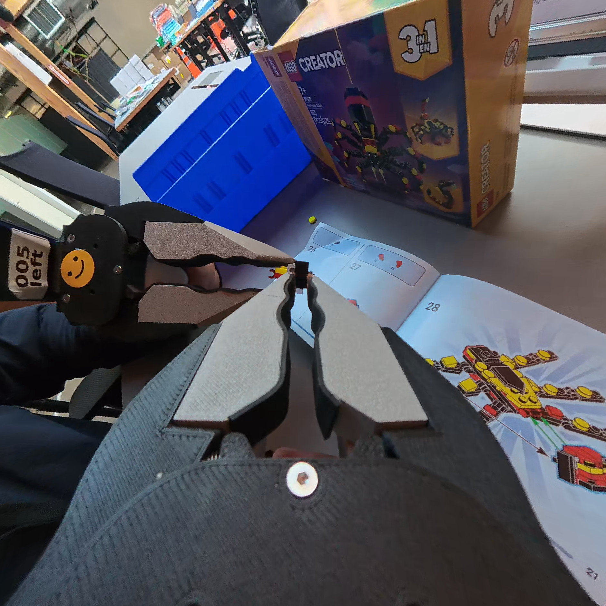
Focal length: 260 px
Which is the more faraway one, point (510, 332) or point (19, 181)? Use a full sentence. In this photo, of point (510, 332) and point (19, 181), the more distant one is point (19, 181).
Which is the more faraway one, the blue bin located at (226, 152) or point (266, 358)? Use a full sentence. In this photo, of the blue bin located at (226, 152) and point (266, 358), the more distant one is the blue bin located at (226, 152).
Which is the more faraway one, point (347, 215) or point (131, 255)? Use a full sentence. In this photo, of point (347, 215) and point (131, 255), the more distant one is point (347, 215).
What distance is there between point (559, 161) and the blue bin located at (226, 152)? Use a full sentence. The distance from point (559, 161) to the blue bin located at (226, 152) is 0.30 metres.
